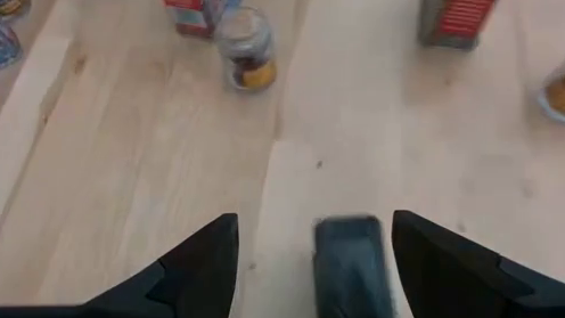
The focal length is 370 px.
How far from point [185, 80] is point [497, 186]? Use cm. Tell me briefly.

~24.8 centimeters

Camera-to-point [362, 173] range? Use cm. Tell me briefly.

About 26.1 centimeters.

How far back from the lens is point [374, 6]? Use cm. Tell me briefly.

32.4 centimeters from the camera.

